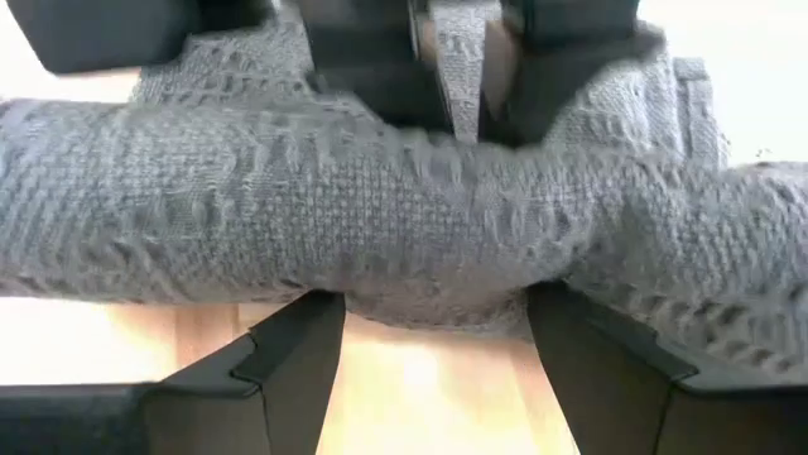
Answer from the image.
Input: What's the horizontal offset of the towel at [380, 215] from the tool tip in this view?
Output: 1.6 cm left
